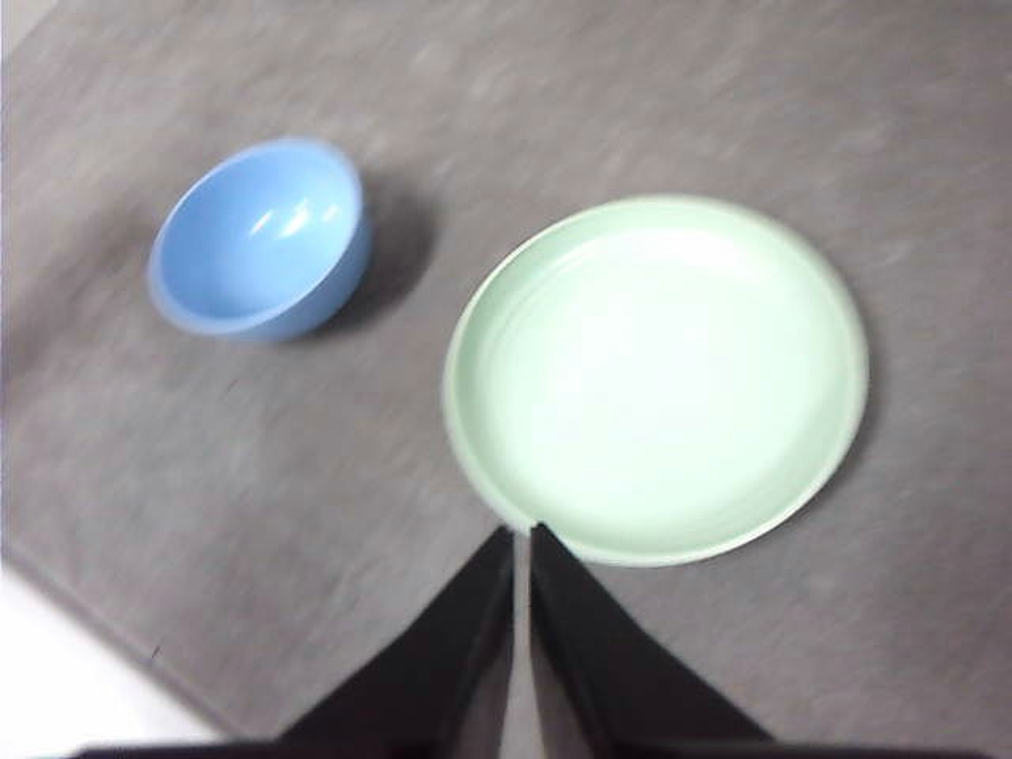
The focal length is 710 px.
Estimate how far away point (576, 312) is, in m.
0.397
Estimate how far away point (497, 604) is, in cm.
9.3
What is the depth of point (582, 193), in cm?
43.9
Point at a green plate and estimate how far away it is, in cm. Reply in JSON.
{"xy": [657, 377], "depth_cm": 36.9}
